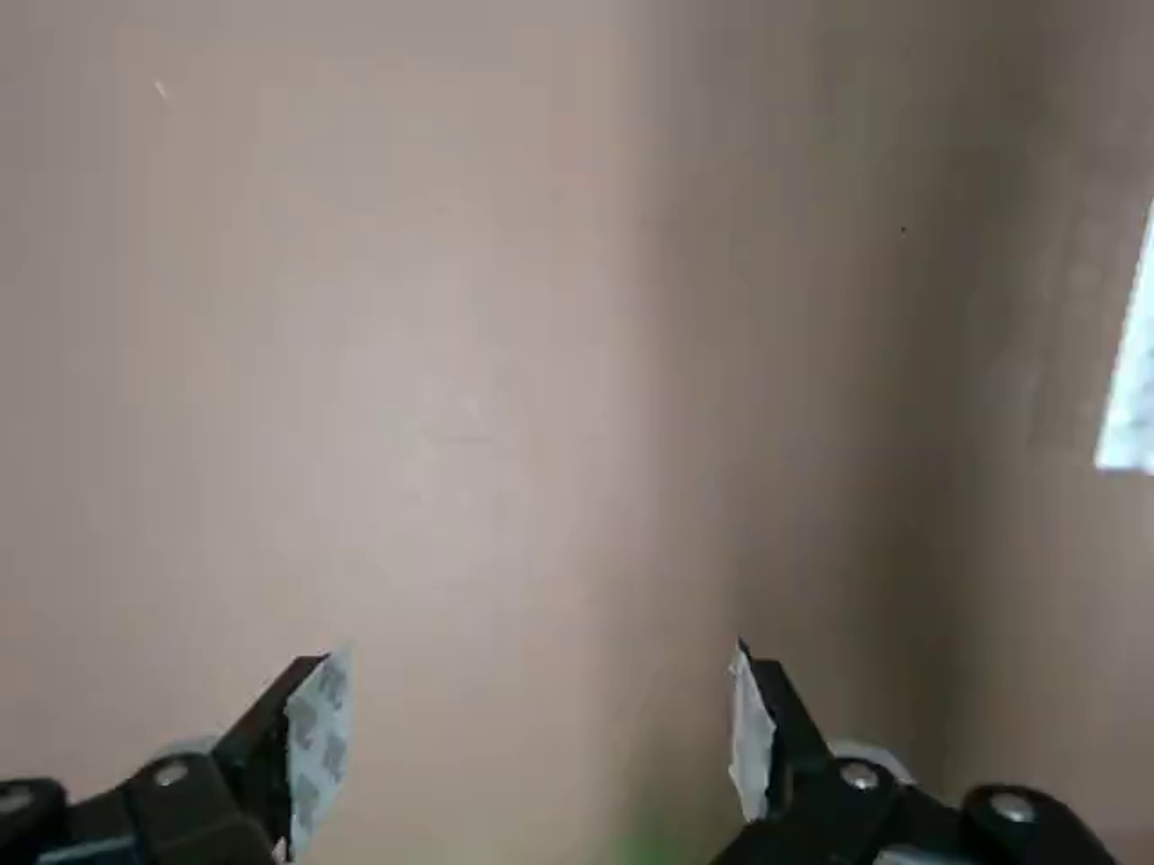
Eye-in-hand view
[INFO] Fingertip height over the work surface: 40.5 cm.
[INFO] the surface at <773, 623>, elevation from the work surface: 0.0 cm.
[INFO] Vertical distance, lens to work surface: 54.2 cm.
